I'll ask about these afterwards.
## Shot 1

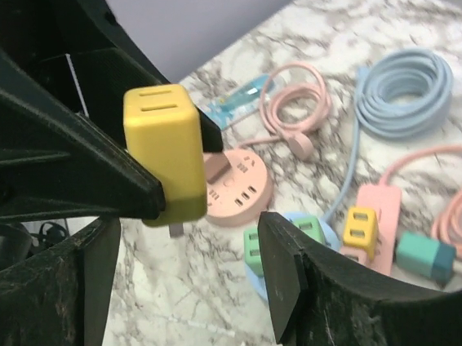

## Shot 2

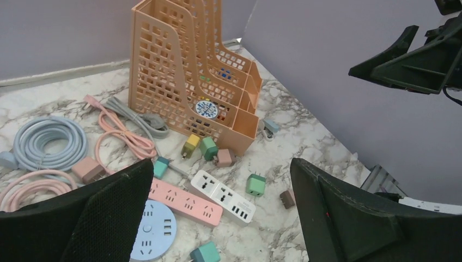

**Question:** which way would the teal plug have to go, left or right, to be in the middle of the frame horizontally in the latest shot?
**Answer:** right

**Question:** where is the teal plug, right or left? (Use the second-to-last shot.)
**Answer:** right

